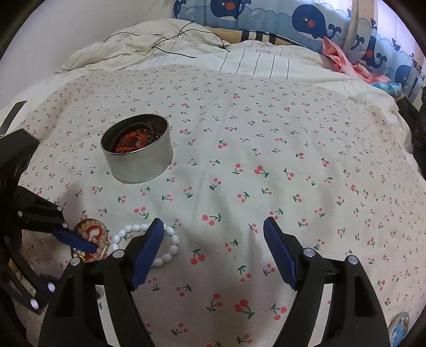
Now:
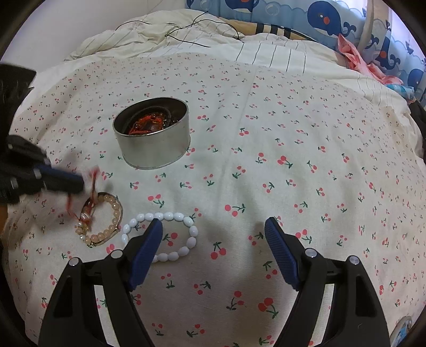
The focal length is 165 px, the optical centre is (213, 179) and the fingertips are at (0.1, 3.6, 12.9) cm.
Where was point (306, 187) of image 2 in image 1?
[282, 194]
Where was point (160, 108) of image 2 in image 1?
[144, 124]
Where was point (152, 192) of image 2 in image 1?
[138, 204]
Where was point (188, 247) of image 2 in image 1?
[170, 254]
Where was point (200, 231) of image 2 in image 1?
[181, 239]
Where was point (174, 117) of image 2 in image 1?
[157, 133]
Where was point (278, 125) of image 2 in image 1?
[257, 134]
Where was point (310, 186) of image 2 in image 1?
[286, 193]
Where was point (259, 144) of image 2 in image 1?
[236, 155]
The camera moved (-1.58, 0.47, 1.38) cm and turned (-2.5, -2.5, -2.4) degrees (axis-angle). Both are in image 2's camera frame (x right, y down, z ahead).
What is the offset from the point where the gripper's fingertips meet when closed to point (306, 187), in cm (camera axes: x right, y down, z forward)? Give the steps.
In image 1: (282, 194)
Lens distortion: too large to triangulate
Depth by eye ≈ 15.7 cm
Right of the camera ≈ 10.1 cm
Down from the camera ≈ 0.9 cm
Offset = (right, down, depth) - fingertips = (10.1, 0.9, 15.7) - (0.1, 3.6, 12.9) = (10.0, -2.7, 2.8) cm
Between the fingers? no
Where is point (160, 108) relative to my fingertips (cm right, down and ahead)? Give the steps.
In image 1: (144, 124)
Lens distortion: too large to triangulate
Depth by eye ≈ 20.6 cm
Right of the camera ≈ -7.4 cm
Down from the camera ≈ -9.9 cm
Offset = (right, down, depth) - fingertips = (-7.4, -9.9, 20.6) - (0.1, 3.6, 12.9) = (-7.5, -13.5, 7.7) cm
Between the fingers? no
